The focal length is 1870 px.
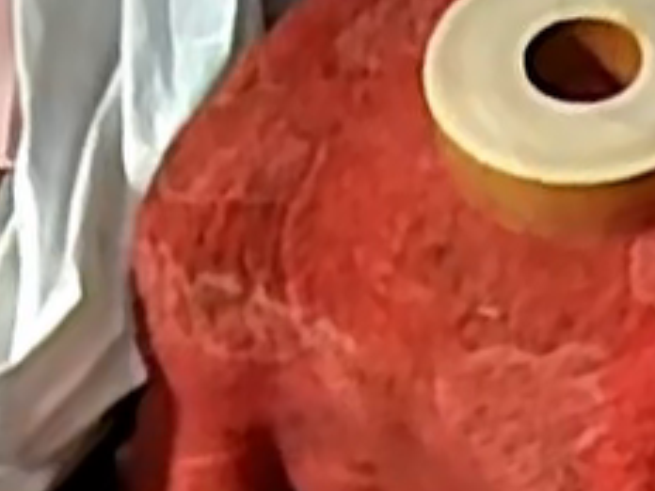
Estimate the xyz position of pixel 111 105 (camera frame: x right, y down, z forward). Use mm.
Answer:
(-74, -48, 663)

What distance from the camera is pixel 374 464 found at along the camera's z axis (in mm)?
618

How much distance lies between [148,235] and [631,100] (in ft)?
0.547

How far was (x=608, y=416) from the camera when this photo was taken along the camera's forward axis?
1.782ft

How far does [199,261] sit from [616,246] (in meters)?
0.133

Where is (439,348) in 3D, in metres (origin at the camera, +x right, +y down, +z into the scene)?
(0.034, 0.031, 0.566)

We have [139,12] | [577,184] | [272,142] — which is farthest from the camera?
[139,12]

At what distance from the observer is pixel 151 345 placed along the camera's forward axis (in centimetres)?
63.5

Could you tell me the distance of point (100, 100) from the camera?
66.0 centimetres

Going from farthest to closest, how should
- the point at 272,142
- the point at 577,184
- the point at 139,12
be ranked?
1. the point at 139,12
2. the point at 272,142
3. the point at 577,184

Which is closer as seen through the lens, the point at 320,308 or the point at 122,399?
the point at 320,308

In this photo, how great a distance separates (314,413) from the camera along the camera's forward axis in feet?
2.040

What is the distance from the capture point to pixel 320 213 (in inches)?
23.99

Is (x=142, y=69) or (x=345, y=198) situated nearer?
(x=345, y=198)

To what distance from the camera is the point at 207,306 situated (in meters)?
0.602

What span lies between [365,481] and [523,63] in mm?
148

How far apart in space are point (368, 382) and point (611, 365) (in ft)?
0.243

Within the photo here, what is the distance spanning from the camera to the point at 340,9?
0.666m

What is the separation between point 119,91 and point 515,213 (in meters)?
0.163

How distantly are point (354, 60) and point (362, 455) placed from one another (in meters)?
0.139

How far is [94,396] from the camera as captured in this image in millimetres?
657

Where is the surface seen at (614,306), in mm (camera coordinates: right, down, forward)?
(87, 18, 565)
